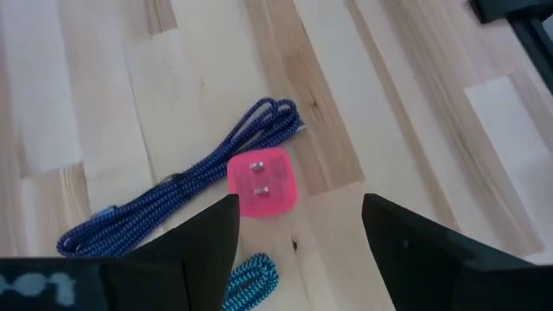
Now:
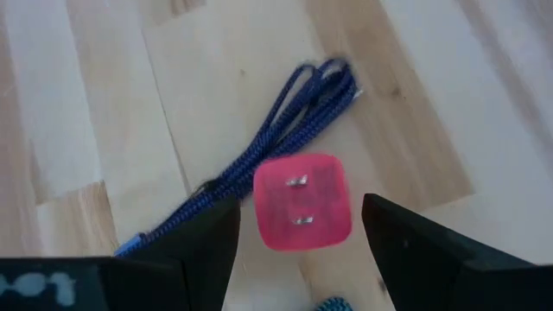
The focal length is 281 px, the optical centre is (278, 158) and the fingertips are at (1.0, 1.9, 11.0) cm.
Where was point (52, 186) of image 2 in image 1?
[35, 163]
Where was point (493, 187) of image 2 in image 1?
[378, 175]
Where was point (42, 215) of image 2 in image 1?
[25, 187]
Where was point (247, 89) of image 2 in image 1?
[207, 99]
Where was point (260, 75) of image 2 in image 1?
[218, 88]
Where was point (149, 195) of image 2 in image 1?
[120, 176]
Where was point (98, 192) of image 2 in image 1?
[76, 170]
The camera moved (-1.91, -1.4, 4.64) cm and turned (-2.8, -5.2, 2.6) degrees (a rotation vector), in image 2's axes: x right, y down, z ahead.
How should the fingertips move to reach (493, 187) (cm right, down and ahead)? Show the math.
Same point in image 1: (378, 175)
Lens distortion: small
With the camera's turn undone = (378, 175) rotated by (2.8, 5.2, -2.6) degrees = (408, 156)
Shift in x = 408 - 493 = -85 px
Pixels from centre = 408 - 278 = 130 px
Depth = (focal length × move right - pixels from centre × move ahead) / shift = (281 × (-1.91) - 130 × 4.64) / (-85) = (-536.71 - 603.2) / (-85) = -1139.91 / (-85) = 13.4 cm
Right of the camera = (x - centre x) × depth / focal length = (493 - 278) × 13.4 / 281 = 10.3 cm
Down from the camera = (y - centre y) × depth / focal length = (187 - 158) × 13.4 / 281 = 1.4 cm
From the fingertips = (right, down, depth) - fingertips = (10.3, 1.4, 13.4) - (1.0, 1.9, 11.0) = (9.3, -0.5, 2.4) cm
Between the fingers? no
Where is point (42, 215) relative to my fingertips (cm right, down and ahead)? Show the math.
Same point in image 1: (25, 187)
Lens distortion: small
With the camera's turn undone = (25, 187) rotated by (2.8, 5.2, -2.6) degrees = (70, 182)
Shift in y = 182 - 215 = -33 px
Pixels from centre = 182 - 158 = 24 px
Depth = (focal length × move down - pixels from centre × move ahead) / shift = (281 × (-1.4) - 24 × 4.64) / (-33) = (-393.4 - 111.36) / (-33) = -504.76 / (-33) = 15.3 cm
Right of the camera ≈ -13.0 cm
Down from the camera ≈ 3.2 cm
From the fingertips = (right, down, depth) - fingertips = (-13.0, 3.2, 15.3) - (1.0, 1.9, 11.0) = (-14.0, 1.3, 4.3) cm
Between the fingers? no
